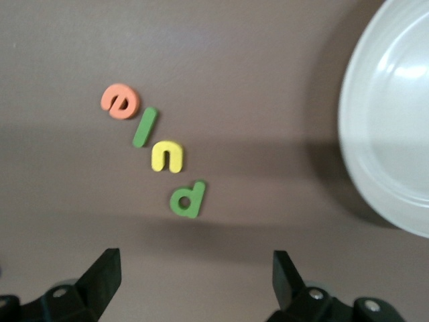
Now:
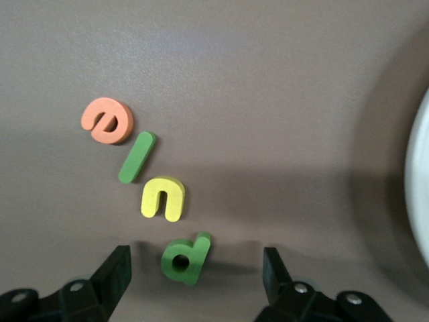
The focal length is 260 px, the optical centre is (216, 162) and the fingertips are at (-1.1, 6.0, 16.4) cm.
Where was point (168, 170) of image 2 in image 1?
[169, 135]
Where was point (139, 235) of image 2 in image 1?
[152, 185]
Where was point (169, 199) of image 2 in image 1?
[171, 156]
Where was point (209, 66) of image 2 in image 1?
[192, 54]
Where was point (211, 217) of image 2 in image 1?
[204, 168]
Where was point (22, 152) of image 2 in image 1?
[58, 131]
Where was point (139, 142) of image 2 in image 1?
[145, 116]
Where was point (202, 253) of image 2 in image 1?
[200, 194]
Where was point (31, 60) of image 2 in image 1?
[57, 60]
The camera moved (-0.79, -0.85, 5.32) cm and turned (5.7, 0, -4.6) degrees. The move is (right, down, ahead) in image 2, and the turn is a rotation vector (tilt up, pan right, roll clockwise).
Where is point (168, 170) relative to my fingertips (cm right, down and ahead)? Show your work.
Match in image 1: (169, 135)
Lens distortion: small
With the camera's turn undone = (169, 135) rotated by (-5.7, 0, 4.6) degrees = (171, 157)
Parallax in y = 157 - 170 = -13 px
Pixels from centre = 157 - 162 = -5 px
Depth = (focal length * move down - pixels from centre * move ahead) / parallax = (260 * (-0.85) - (-5) * 5.32) / (-13) = (-221 - (-26.6)) / (-13) = -194.4 / (-13) = 15.0 cm
Right of the camera = (x - centre x) * depth / focal length = (168 - 216) * 15.0 / 260 = -2.8 cm
Down from the camera = (y - centre y) * depth / focal length = (170 - 162) * 15.0 / 260 = 0.5 cm
Offset = (right, down, depth) - fingertips = (-2.8, 0.5, 15.0) - (-1.1, 6.0, 16.4) = (-1.7, -5.5, -1.4) cm
If I closed now, would that point be between the fingertips? no
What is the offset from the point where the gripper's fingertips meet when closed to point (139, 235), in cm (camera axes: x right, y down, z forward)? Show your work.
Match in image 1: (152, 185)
Lens distortion: small
With the camera's turn undone = (152, 185) rotated by (-5.7, 0, 4.6) degrees = (148, 206)
Parallax in y = 206 - 235 = -29 px
Pixels from centre = 206 - 162 = 44 px
Depth = (focal length * move down - pixels from centre * move ahead) / parallax = (260 * (-0.85) - 44 * 5.32) / (-29) = (-221 - 234.08) / (-29) = -455.08 / (-29) = 15.7 cm
Right of the camera = (x - centre x) * depth / focal length = (139 - 216) * 15.7 / 260 = -4.6 cm
Down from the camera = (y - centre y) * depth / focal length = (235 - 162) * 15.7 / 260 = 4.4 cm
Offset = (right, down, depth) - fingertips = (-4.6, 4.4, 15.7) - (-1.1, 6.0, 16.4) = (-3.5, -1.6, -0.7) cm
If I closed now, would that point be between the fingertips? maybe
